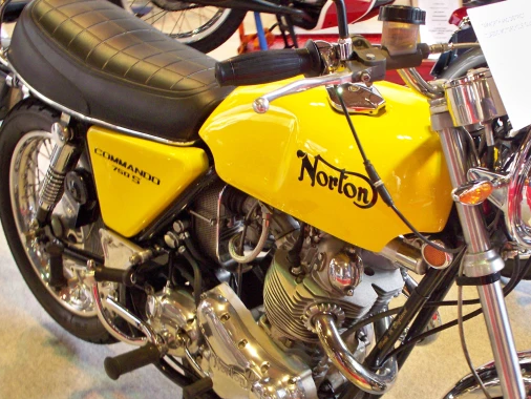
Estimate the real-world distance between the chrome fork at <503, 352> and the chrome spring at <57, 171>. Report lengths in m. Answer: Approx. 1.28 m
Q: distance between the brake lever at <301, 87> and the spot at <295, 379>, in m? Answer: Approx. 0.71 m
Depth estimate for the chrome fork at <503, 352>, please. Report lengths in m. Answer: Approx. 1.57 m
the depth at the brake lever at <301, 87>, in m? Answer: Approx. 1.41 m
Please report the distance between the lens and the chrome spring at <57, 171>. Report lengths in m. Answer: Approx. 2.37 m
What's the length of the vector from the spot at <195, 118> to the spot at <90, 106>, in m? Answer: Approx. 0.32 m
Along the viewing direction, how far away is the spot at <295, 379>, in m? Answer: Approx. 1.94 m
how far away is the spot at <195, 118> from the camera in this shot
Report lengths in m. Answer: Approx. 1.99 m
